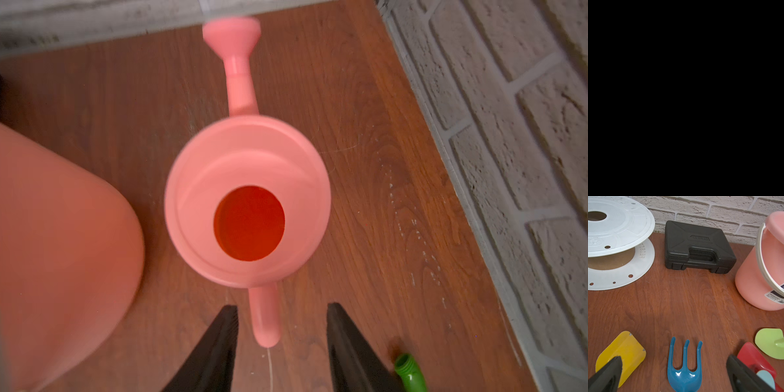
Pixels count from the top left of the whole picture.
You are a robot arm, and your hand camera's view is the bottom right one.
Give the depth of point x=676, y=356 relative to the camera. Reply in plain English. In camera coordinates, point x=676, y=356 has a depth of 9.2 in.
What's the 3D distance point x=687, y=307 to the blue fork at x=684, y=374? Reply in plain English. The 3D distance between point x=687, y=307 and the blue fork at x=684, y=374 comes to 5.8 in.
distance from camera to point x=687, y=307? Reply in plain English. Relative to the camera, point x=687, y=307 sits at a depth of 12.1 in.
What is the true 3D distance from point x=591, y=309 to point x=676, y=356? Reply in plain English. The straight-line distance between point x=591, y=309 and point x=676, y=356 is 8.7 in.
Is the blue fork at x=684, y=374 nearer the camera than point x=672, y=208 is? yes
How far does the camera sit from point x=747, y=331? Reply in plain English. Measured from the camera, point x=747, y=331 is 12.3 in away.
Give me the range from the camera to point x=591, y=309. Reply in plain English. The distance between the lens and point x=591, y=309 is 9.3 in.
